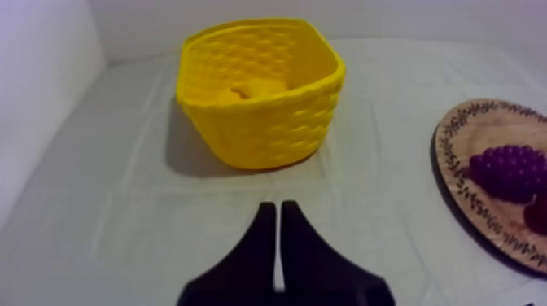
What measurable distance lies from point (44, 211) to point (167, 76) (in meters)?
0.384

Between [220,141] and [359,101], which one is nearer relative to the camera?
[220,141]

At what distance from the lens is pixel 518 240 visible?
0.859ft

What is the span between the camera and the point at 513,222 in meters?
0.283

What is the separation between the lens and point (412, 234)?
0.983 ft

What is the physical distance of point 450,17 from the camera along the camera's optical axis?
64.6 cm

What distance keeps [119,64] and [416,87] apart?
0.697 m

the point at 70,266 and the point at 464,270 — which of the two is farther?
the point at 70,266

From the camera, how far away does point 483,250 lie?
268mm

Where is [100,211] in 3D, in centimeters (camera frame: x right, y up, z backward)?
(-22.3, -7.2, -35.9)

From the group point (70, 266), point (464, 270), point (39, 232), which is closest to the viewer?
point (464, 270)

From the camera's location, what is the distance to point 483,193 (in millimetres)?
320

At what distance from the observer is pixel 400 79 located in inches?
21.48

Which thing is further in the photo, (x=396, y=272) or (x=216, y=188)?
(x=216, y=188)

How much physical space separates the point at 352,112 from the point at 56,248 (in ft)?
1.525

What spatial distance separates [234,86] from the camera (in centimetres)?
51.3

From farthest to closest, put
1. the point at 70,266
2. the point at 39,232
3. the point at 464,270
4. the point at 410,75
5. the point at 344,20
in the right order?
the point at 344,20 → the point at 410,75 → the point at 39,232 → the point at 70,266 → the point at 464,270

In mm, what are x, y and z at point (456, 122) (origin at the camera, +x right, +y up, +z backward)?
(276, 50, -415)

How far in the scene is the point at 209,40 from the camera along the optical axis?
1.480ft

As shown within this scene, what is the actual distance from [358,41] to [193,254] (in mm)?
611

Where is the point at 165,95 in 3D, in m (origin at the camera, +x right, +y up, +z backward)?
(-0.206, 0.115, -0.571)

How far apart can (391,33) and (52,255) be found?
0.793 m

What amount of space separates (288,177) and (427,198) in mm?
170
